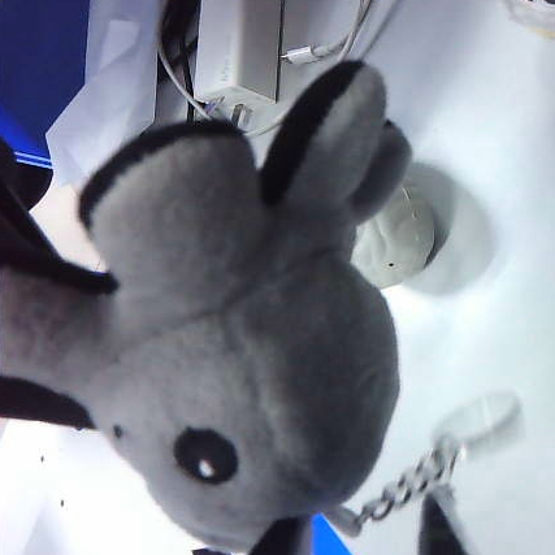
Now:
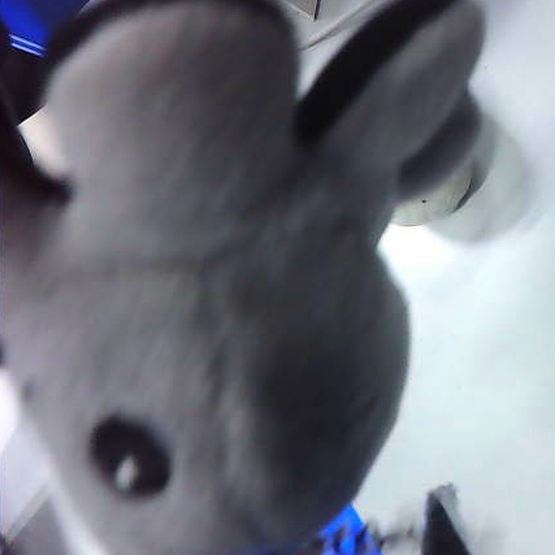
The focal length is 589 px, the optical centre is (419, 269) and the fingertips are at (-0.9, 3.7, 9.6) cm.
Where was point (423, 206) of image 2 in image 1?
[391, 268]
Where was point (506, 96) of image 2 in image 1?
[458, 157]
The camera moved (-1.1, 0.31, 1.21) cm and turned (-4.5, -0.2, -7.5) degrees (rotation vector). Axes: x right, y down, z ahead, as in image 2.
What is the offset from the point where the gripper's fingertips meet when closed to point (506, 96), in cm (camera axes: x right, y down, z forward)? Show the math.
Same point in image 1: (458, 157)
Lens distortion: small
With the camera's turn undone = (458, 157) rotated by (4.5, 0.2, 7.5) degrees = (478, 115)
Parallax in x = 478 − 506 = -28 px
Pixels from centre = 478 − 419 = 59 px
Depth = (focal length × move right − pixels from centre × move ahead) ÷ parallax = (589 × (-1.1) − 59 × 1.21) ÷ (-28) = (-647.9 − 71.39) ÷ (-28) = -719.29 ÷ (-28) = 25.7 cm
Right of the camera = (x − centre x) × depth ÷ focal length = (506 − 419) × 25.7 ÷ 589 = 3.8 cm
Down from the camera = (y − centre y) × depth ÷ focal length = (96 − 269) × 25.7 ÷ 589 = -7.5 cm
From the fingertips = (right, down, depth) − fingertips = (3.8, -7.5, 25.7) − (-0.9, 3.7, 9.6) = (4.7, -11.2, 16.1) cm
If I closed now, would that point be between the fingertips? no
